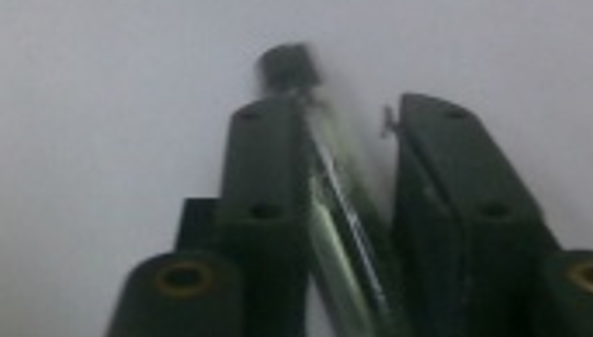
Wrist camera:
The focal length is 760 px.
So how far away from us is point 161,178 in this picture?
Approx. 12.0 centimetres

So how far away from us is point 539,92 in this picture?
Approx. 12.4 centimetres

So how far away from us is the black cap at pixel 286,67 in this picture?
Approx. 12.4 centimetres

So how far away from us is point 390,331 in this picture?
Approx. 9.0 centimetres

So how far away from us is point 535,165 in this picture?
Approx. 11.8 centimetres

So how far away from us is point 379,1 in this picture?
Approx. 13.4 centimetres

